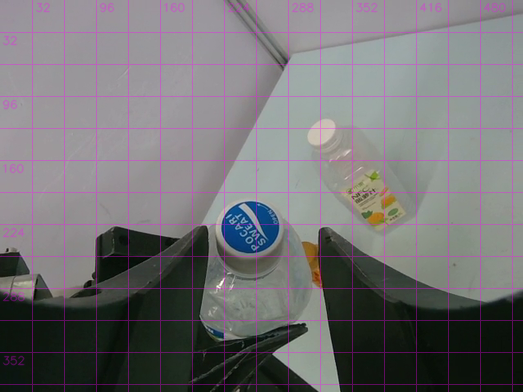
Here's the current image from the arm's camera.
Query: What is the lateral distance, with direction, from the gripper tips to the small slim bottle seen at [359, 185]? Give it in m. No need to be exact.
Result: 0.12m right
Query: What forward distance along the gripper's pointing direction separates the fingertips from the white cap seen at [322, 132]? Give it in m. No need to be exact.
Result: ~0.22m
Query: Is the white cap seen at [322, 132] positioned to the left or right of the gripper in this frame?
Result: Right
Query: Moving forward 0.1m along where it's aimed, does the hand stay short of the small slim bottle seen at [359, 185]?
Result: Yes
